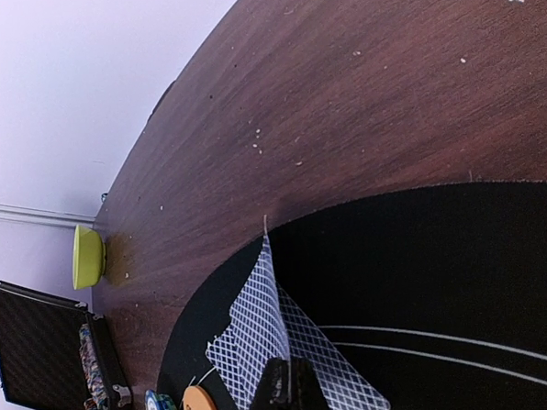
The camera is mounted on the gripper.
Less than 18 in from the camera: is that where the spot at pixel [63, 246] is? no
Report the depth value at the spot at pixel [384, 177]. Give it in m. about 0.10 m
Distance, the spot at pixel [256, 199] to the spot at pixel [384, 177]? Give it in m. about 0.07 m
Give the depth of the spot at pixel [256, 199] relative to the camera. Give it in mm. about 157 mm
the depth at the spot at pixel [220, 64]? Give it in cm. about 22 cm
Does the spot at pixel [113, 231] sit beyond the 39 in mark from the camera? no
